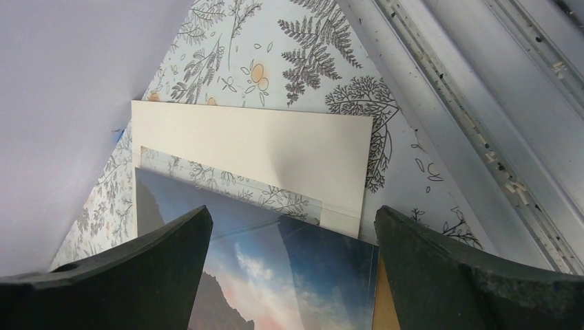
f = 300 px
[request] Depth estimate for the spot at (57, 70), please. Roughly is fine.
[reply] About 264 mm
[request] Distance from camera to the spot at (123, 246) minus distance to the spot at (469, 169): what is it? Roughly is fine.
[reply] About -39 mm
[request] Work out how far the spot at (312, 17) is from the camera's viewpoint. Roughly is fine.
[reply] About 170 mm
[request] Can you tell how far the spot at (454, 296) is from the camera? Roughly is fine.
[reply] About 75 mm
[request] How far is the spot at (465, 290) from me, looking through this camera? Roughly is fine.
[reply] About 69 mm
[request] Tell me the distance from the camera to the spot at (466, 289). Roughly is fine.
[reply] About 69 mm
